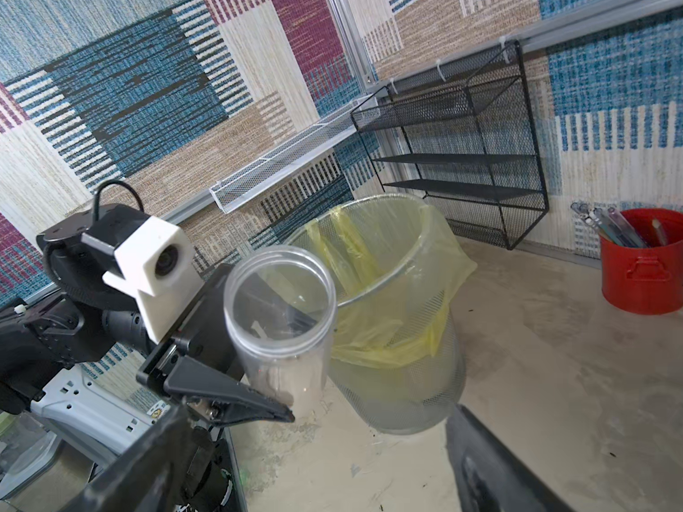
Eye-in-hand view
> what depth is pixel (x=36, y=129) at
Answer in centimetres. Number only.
52.3
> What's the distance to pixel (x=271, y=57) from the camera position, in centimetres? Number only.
69.7
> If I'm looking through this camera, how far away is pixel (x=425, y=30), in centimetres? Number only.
61.5
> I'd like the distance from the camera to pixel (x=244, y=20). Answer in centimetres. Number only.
65.0
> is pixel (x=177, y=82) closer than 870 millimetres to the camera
yes
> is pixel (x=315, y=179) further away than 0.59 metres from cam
yes
